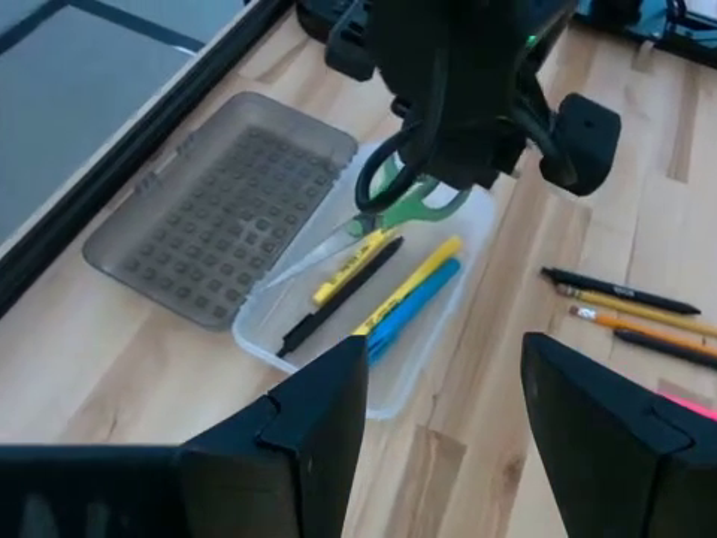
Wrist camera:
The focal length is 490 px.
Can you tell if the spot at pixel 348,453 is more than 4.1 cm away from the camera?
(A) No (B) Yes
B
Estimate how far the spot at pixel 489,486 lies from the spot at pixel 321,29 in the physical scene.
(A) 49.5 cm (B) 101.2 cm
A
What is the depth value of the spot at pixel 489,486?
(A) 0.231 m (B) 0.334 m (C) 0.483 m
B
